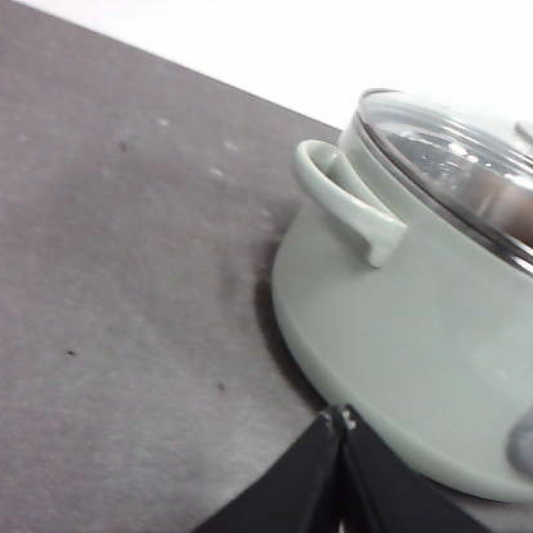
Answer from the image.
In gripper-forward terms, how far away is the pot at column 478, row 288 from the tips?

11.5 centimeters.

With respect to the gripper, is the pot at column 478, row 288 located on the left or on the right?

Right.

